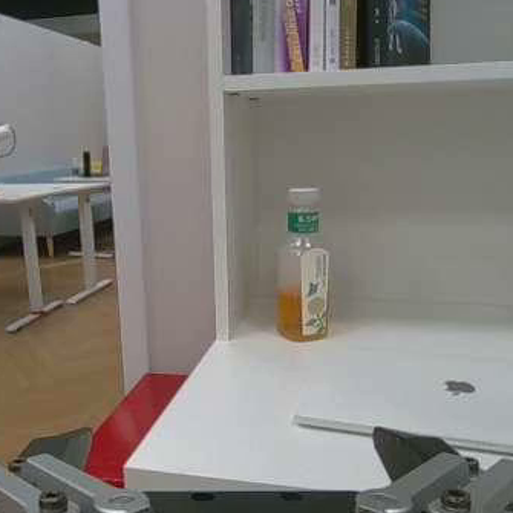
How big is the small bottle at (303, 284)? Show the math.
Actual size ≈ 18.6 cm
Endpoints: (303, 189), (303, 340)
Size in pixels = 340 - 189 = 151 px
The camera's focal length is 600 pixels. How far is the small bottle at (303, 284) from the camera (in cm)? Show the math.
Distance = focal length × actual size / size in pixels = 600 × 18.6 / 151 = 73.9 cm
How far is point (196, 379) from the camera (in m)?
0.652
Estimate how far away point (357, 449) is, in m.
0.498
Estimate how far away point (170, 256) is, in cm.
100.5
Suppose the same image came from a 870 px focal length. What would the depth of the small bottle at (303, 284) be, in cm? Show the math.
Distance = focal length × actual size / size in pixels = 870 × 18.6 / 151 = 107.2 cm
